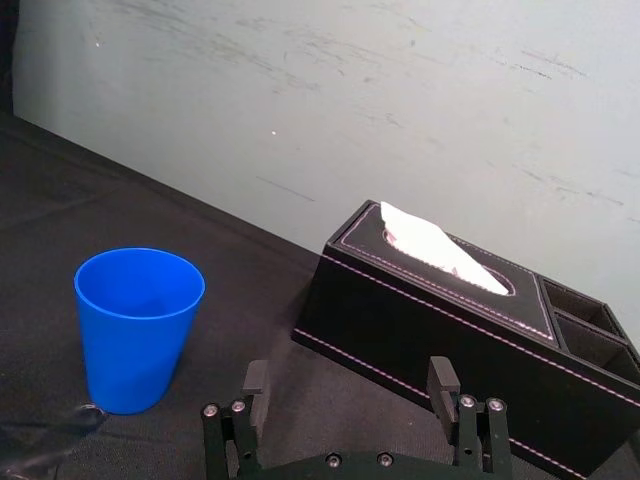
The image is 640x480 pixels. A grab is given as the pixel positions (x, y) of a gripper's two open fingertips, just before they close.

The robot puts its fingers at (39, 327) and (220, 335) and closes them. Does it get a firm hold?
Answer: Yes

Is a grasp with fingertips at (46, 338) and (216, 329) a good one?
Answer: Yes

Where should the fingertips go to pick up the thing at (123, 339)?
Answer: [[50, 317], [214, 323]]

